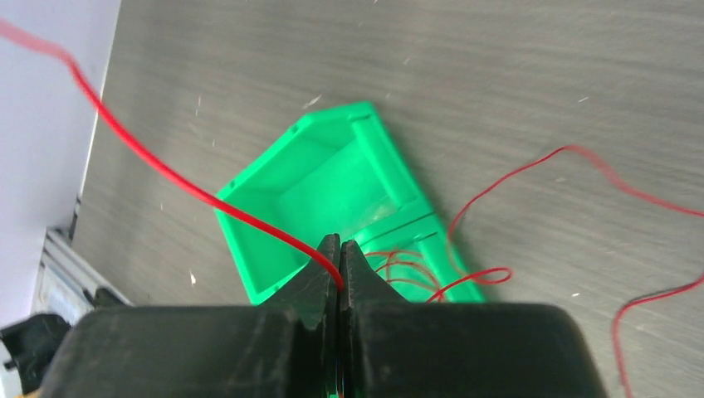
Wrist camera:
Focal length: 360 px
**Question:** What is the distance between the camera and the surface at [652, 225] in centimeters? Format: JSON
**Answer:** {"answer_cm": 25.7}

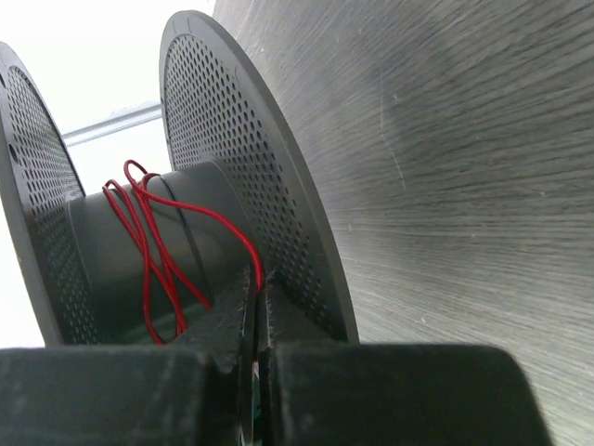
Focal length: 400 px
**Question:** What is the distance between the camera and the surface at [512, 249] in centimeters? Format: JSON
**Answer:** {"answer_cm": 15.1}

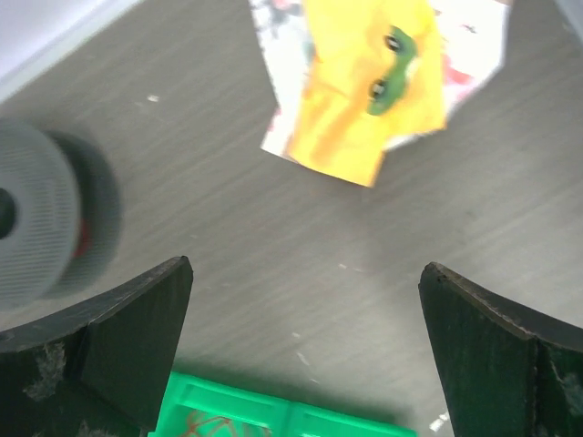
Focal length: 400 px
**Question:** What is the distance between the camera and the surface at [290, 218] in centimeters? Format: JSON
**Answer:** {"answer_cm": 41.4}

